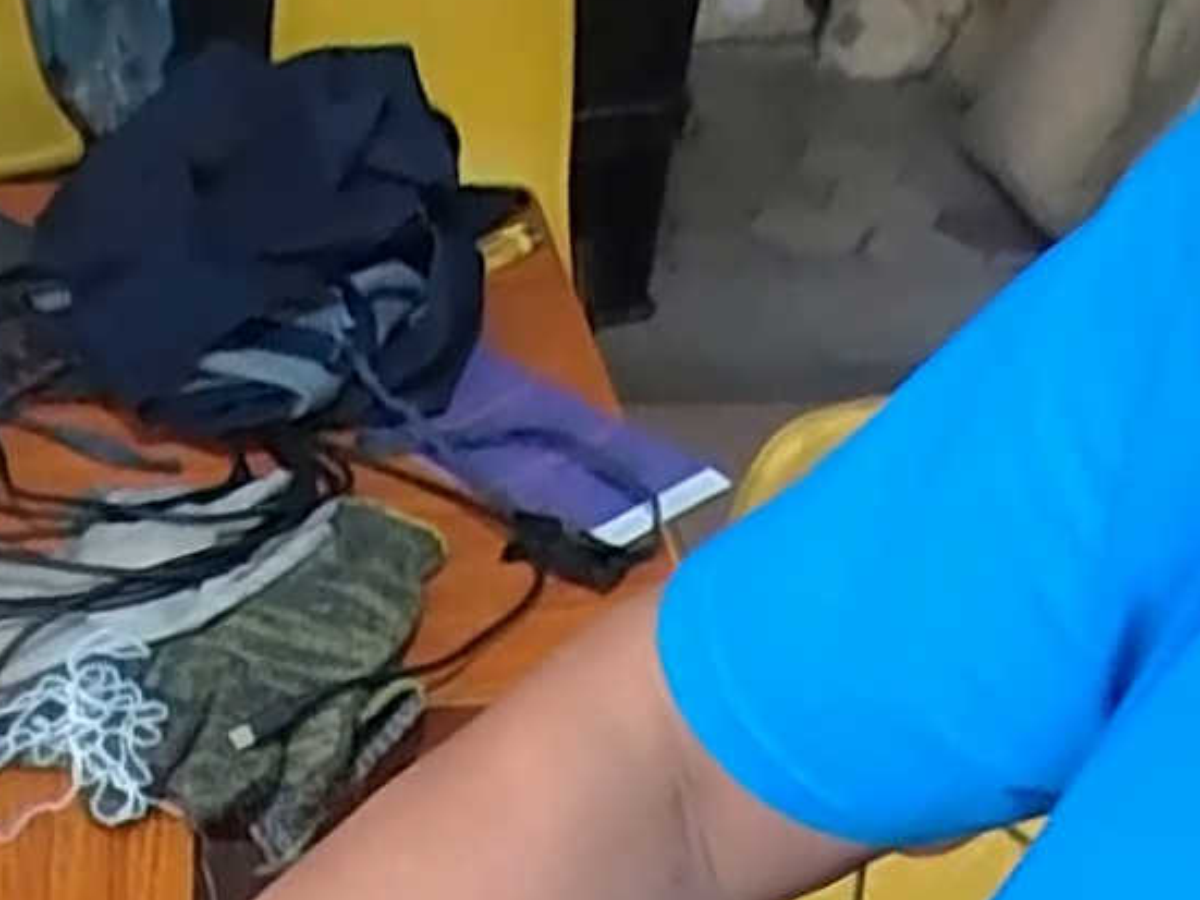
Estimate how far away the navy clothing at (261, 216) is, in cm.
80.8
